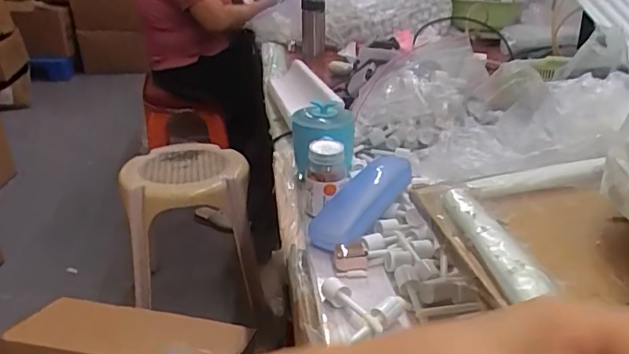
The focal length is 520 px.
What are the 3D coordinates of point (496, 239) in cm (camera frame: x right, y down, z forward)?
(13.0, 4.4, 35.8)

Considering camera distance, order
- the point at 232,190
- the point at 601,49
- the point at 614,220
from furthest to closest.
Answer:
1. the point at 232,190
2. the point at 601,49
3. the point at 614,220

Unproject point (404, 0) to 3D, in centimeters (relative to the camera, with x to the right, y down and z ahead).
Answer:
(29.3, -56.9, 168.2)

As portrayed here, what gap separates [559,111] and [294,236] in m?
0.317

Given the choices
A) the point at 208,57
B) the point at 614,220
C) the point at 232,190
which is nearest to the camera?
the point at 614,220

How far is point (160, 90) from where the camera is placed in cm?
222.0

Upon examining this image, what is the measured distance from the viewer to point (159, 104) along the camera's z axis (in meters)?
2.112

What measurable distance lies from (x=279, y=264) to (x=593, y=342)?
0.407m

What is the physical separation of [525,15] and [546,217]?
1.443m

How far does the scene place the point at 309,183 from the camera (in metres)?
0.593

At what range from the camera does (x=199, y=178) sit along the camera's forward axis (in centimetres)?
143.7

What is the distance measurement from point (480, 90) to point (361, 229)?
1.023 ft

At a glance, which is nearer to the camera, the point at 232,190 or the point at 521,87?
the point at 521,87

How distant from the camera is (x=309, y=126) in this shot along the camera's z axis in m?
0.665

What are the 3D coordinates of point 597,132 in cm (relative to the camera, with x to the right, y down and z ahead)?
(27.4, -4.3, 48.3)

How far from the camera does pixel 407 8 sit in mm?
1680

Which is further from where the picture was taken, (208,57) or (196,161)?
(208,57)

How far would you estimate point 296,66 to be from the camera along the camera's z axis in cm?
125.0

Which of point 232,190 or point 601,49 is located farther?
point 232,190

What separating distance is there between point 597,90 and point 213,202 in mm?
1065

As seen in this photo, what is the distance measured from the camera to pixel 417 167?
67.1 cm

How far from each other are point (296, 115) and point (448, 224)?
13.35 inches

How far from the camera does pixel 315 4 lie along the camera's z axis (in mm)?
1772
